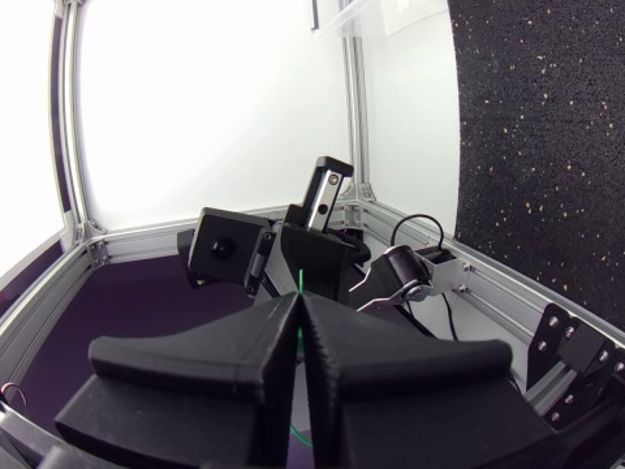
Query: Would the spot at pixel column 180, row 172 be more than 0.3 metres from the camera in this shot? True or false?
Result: true
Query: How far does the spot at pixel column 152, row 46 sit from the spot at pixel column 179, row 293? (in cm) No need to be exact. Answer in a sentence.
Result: Between the spot at pixel column 179, row 293 and the spot at pixel column 152, row 46, the distance is 213 centimetres.
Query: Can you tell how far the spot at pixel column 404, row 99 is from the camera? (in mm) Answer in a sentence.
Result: The camera sees the spot at pixel column 404, row 99 at a depth of 556 millimetres.
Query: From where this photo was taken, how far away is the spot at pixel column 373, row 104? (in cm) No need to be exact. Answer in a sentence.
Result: Relative to the camera, the spot at pixel column 373, row 104 sits at a depth of 68 centimetres.
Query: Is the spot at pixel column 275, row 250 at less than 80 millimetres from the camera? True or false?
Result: false
